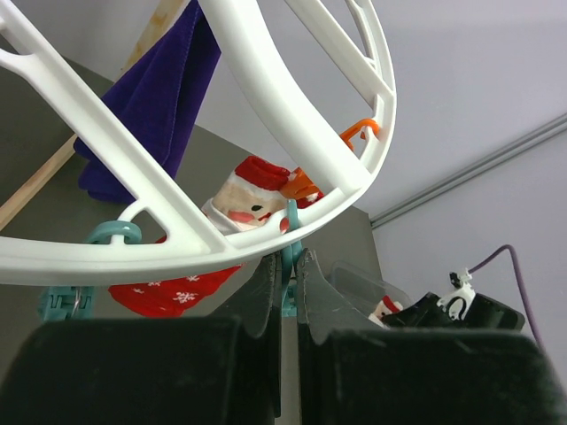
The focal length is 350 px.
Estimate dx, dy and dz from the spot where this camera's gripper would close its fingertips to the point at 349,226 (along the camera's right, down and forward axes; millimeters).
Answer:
(183, 20, 889)

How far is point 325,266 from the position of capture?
2.851ft

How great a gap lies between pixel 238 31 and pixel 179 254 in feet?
0.298

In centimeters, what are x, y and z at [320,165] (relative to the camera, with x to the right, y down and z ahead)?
(1.4, -2.1, 14.9)

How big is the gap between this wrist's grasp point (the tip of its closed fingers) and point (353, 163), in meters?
0.050

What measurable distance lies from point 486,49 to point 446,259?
53.6 centimetres

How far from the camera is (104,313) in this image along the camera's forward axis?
48.0cm

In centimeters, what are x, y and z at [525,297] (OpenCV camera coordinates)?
(53.7, 19.0, 77.3)

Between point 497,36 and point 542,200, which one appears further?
point 542,200

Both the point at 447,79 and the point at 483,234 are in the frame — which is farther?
the point at 483,234

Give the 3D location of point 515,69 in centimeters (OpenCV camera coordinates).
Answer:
(47.6, -30.1, 71.6)

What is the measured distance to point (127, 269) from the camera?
103mm

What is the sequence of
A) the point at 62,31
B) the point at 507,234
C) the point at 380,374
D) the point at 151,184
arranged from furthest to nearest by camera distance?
the point at 507,234
the point at 62,31
the point at 151,184
the point at 380,374

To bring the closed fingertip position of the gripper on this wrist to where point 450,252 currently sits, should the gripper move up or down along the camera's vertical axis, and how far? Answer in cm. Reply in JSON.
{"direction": "down", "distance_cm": 9.1}

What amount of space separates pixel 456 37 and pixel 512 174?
42.0 cm

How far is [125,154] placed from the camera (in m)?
0.123

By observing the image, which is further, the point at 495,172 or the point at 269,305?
the point at 495,172

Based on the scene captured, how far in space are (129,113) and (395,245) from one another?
3.045 feet

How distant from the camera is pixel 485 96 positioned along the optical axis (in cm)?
77.3

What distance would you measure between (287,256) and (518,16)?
748 millimetres

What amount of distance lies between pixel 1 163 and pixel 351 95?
62.8 cm

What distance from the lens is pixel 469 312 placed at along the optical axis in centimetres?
52.5

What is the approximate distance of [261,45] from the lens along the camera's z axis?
0.140 m

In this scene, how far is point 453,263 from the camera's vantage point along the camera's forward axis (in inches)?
36.85

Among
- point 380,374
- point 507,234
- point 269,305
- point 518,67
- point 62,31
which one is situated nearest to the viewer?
point 380,374

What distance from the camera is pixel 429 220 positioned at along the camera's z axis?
3.385 feet

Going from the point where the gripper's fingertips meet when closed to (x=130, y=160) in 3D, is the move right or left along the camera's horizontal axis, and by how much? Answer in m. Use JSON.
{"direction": "left", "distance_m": 0.057}
